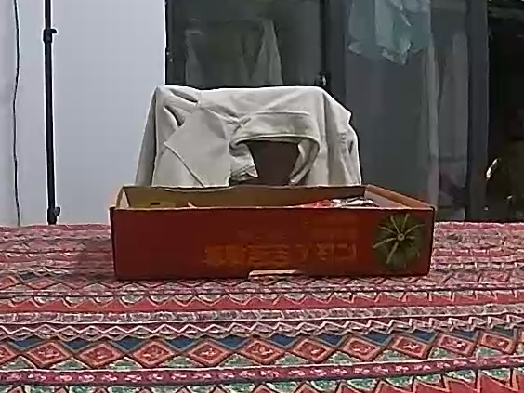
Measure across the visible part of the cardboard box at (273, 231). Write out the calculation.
Actual span ≈ 32.6 cm
Edge pixels: (112, 233), (432, 230)
Apparent span = √((432 − 112)² + (233 − 230)²) = 320 px
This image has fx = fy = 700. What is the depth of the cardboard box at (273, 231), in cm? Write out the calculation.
Distance = focal length × actual span / apparent span = 700 × 32.6 / 320 = 71.3 cm
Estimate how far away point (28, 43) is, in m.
2.065
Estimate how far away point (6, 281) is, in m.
0.674
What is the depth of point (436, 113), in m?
2.599
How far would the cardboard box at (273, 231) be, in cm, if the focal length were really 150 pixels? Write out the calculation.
Distance = focal length × actual span / apparent span = 150 × 32.6 / 320 = 15.3 cm
